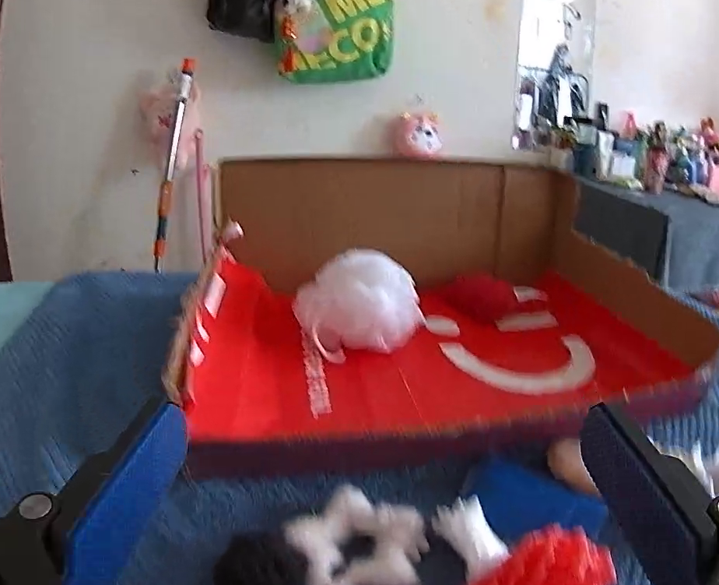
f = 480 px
which one is more distant the spot at pixel [244, 51] or the spot at pixel [43, 414]
Answer:
The spot at pixel [244, 51] is deeper.
which one is more distant the spot at pixel [394, 120] or the spot at pixel [325, 287]
Answer:
The spot at pixel [394, 120] is deeper.
which one is more distant the spot at pixel [476, 61] or the spot at pixel [195, 364]
Answer:
The spot at pixel [476, 61] is deeper.
Tell me the distance from the viewpoint to the spot at pixel [222, 269]. I need it in mm. No need to be exact.
Answer:
Somewhere near 415 mm.
